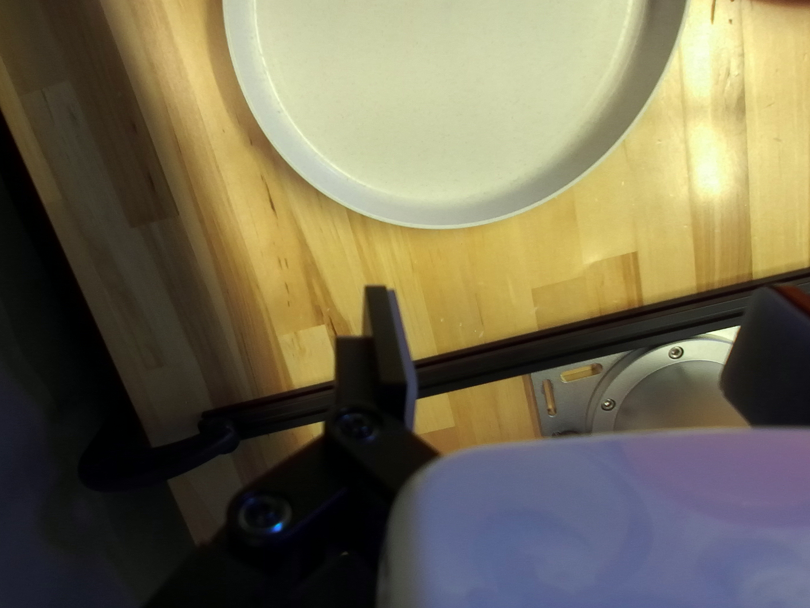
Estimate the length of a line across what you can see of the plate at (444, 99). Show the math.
True size ~ 22.4 cm
Edges: (250, 108), (643, 108)
Apparent size = 643 - 250 = 393 px
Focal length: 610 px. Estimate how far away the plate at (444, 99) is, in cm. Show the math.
Depth = focal length * true size / apparent size = 610 * 22.4 / 393 = 34.8 cm
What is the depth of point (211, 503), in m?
0.478
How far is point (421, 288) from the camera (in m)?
0.408
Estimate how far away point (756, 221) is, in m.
0.385
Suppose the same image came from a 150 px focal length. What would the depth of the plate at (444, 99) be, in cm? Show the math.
Depth = focal length * true size / apparent size = 150 * 22.4 / 393 = 8.5 cm
